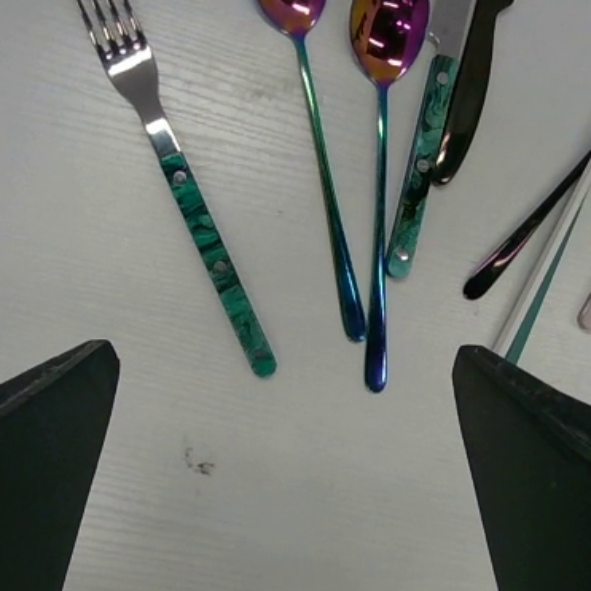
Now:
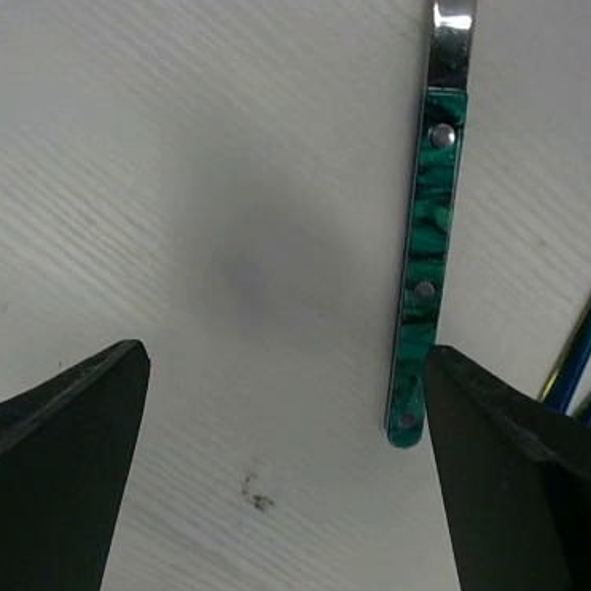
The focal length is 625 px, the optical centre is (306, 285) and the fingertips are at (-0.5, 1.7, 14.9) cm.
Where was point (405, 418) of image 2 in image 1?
[256, 352]
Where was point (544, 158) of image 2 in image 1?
[250, 166]
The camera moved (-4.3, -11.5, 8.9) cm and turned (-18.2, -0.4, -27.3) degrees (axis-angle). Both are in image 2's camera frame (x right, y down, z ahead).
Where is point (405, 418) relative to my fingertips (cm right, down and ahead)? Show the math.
Match in image 1: (256, 352)
Lens distortion: small
Corrected for the turn = (256, 352) rotated by (18.2, 0.4, 27.3) degrees = (281, 128)
Disparity in y = 128 - 418 = -290 px
Pixels from centre = 128 - 285 = -157 px
Depth = (focal length * move down - pixels from centre * move ahead) / disparity = (625 * (-11.5) - (-157) * 8.9) / (-290) = (-7187.5 - (-1397.3)) / (-290) = -5790.2 / (-290) = 20.0 cm
Right of the camera = (x - centre x) * depth / focal length = (405 - 306) * 20.0 / 625 = 3.2 cm
Down from the camera = (y - centre y) * depth / focal length = (418 - 285) * 20.0 / 625 = 4.3 cm
From the fingertips = (right, down, depth) - fingertips = (3.2, 4.3, 20.0) - (-0.5, 1.7, 14.9) = (3.7, 2.6, 5.1) cm
Between the fingers? no
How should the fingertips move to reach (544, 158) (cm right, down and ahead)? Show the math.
Match in image 1: (250, 166)
Lens distortion: small
Corrected for the turn = (250, 166) rotated by (18.2, 0.4, 27.3) degrees = (367, -67)
Disparity in y = -67 - 158 = -225 px
Pixels from centre = -67 - 285 = -352 px
Depth = (focal length * move down - pixels from centre * move ahead) / disparity = (625 * (-11.5) - (-352) * 8.9) / (-225) = (-7187.5 - (-3132.8)) / (-225) = -4054.7 / (-225) = 18.0 cm
Right of the camera = (x - centre x) * depth / focal length = (544 - 306) * 18.0 / 625 = 6.9 cm
Down from the camera = (y - centre y) * depth / focal length = (158 - 285) * 18.0 / 625 = -3.7 cm
From the fingertips = (right, down, depth) - fingertips = (6.9, -3.7, 18.0) - (-0.5, 1.7, 14.9) = (7.4, -5.4, 3.1) cm
Between the fingers? no
